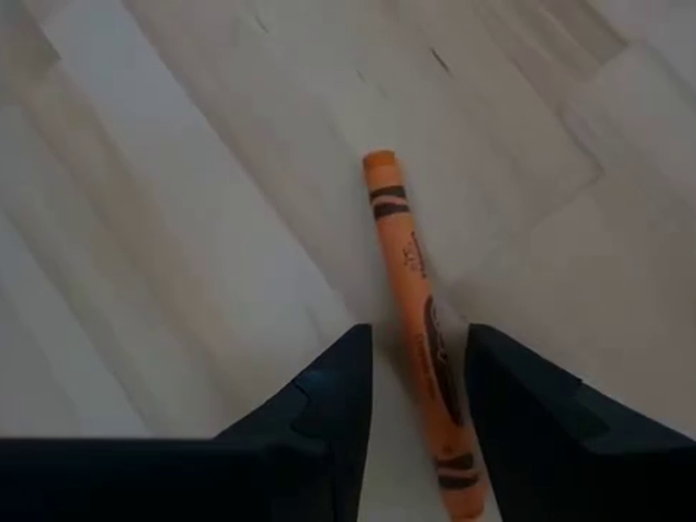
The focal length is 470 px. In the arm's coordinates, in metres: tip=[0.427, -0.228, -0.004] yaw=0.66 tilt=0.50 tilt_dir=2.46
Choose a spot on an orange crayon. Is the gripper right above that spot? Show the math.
Orange crayon: pixel (411, 276)
Spot straight below the gripper: (419, 342)
Offset right in the picture ≈ -0.001 m
Offset up in the picture ≈ 0.013 m
Picture right, in the arm's axes = (cos(yaw), sin(yaw)) = (cos(0.66), sin(0.66)) = (0.790, 0.613)
Picture up, in the arm's axes = (-sin(yaw), cos(yaw)) = (-0.613, 0.790)
Move = offset right × picture right + offset up × picture up = -0.001 × (0.790, 0.613) + 0.013 × (-0.613, 0.790) = (-0.009, 0.010) m
Target = tip + move = (0.427, -0.228) + (-0.009, 0.010) = (0.418, -0.218) m
Length of the move = √((-0.009)² + 0.010²) = 0.013 m
Lined up (within 0.02 m)? 0.013 < 0.02, so yes
